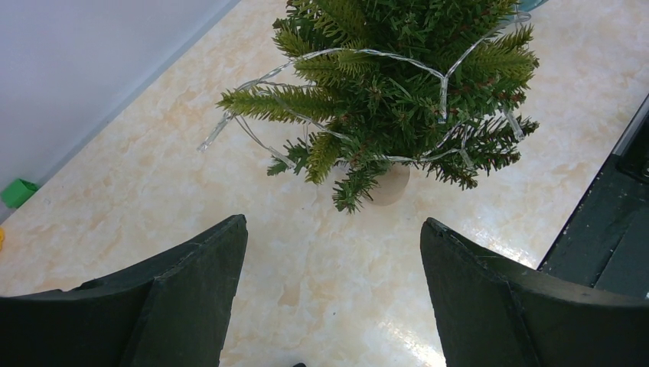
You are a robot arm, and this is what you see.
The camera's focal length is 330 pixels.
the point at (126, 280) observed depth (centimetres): 8
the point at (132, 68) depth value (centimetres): 62
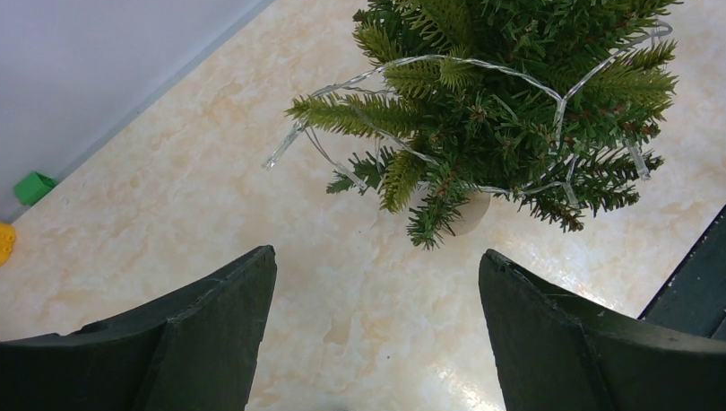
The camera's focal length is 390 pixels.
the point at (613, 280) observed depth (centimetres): 45
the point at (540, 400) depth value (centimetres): 9
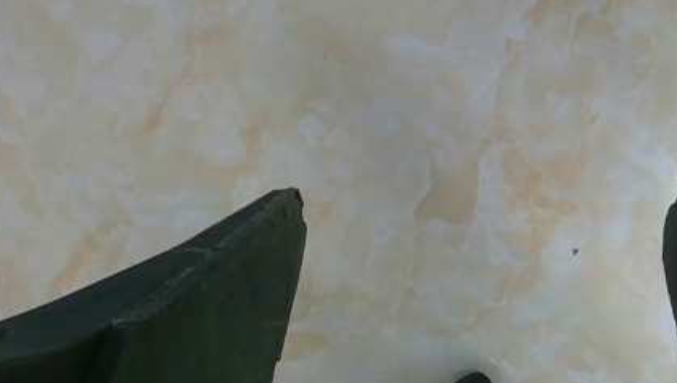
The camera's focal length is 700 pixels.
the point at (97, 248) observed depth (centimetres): 42
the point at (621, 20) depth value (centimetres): 30
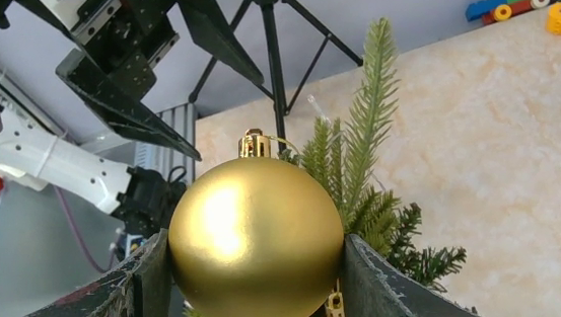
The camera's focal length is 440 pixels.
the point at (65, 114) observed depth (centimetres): 92
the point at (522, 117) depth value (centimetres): 68
